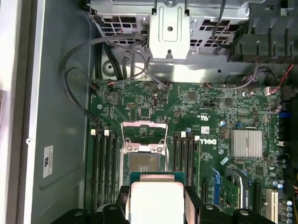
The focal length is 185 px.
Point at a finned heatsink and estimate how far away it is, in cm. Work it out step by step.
Position in the image: (245, 143)
Edges: (231, 143), (262, 144)
Span in the image = √((262 - 231)² + (144 - 143)²) = 31 px
Real span ≈ 4.5 cm
Distance from the camera = focal length · real span / span in the image = 185 · 4.5 / 31 = 26.9 cm
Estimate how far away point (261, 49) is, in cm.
22.1
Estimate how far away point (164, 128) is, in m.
0.292
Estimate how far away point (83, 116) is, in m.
0.276
